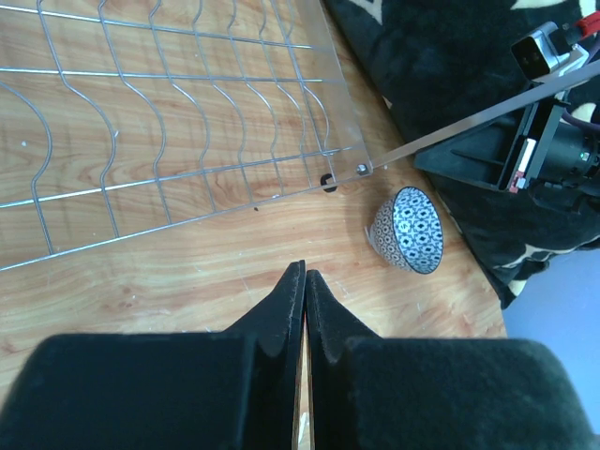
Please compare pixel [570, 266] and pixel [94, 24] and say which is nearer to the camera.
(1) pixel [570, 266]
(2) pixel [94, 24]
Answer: (2)
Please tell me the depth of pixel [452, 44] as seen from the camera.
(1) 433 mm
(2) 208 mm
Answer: (1)
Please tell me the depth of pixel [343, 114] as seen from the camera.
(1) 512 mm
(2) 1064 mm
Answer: (1)
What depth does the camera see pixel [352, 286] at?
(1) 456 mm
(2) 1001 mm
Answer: (1)
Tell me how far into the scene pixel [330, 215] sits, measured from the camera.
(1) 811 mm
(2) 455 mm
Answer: (2)
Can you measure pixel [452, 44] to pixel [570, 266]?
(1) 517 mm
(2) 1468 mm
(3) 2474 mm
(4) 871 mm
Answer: (1)
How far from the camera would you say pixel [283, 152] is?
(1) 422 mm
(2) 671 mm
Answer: (1)
